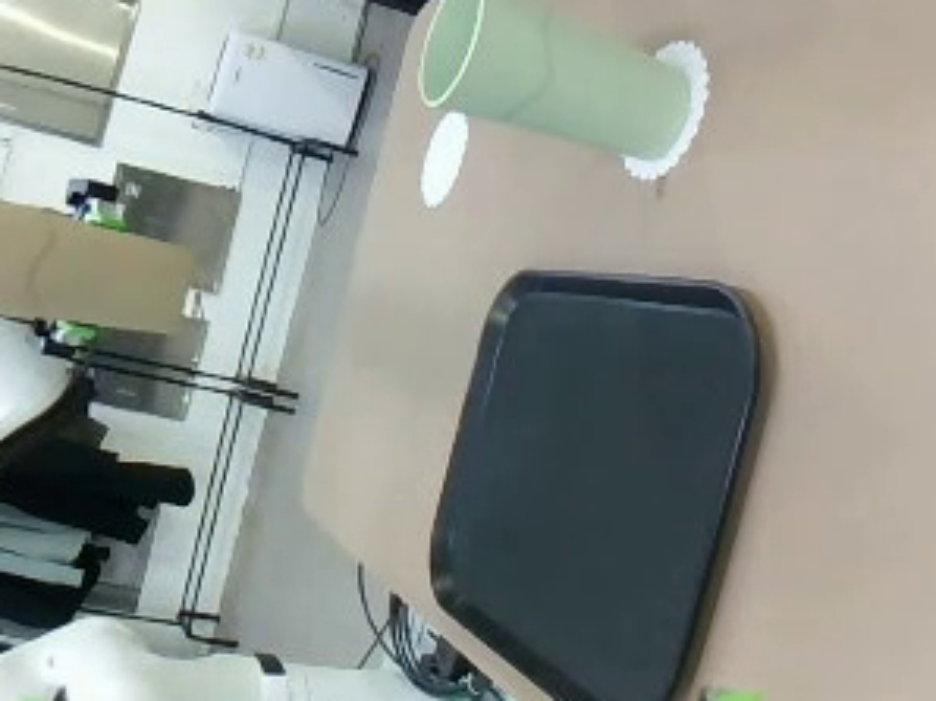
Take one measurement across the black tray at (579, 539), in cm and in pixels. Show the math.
Physical span ≈ 26.3 cm
Opposite edges: (542, 685), (642, 282)
Apparent span = sqrt((642 - 542)^2 + (685 - 282)^2) = 415 px
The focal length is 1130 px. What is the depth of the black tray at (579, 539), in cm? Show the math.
Depth = focal length * physical span / apparent span = 1130 * 26.3 / 415 = 71.6 cm
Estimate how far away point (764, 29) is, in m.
0.616
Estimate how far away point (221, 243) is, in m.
4.623
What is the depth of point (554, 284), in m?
0.793
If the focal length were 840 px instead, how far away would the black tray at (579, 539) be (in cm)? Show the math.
Depth = focal length * physical span / apparent span = 840 * 26.3 / 415 = 53.2 cm
